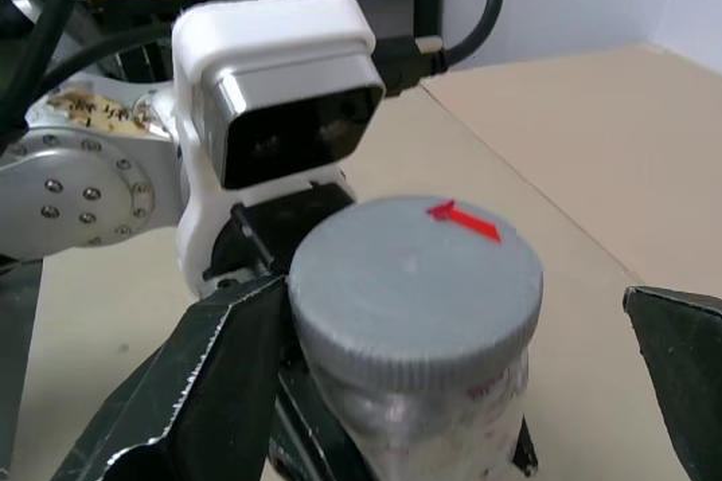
> please estimate depth for the ribbed grey lid
(Unit: cm)
9.6
> How wide should I open the fingers to get around the ribbed grey lid? (Unit: cm)
4.6
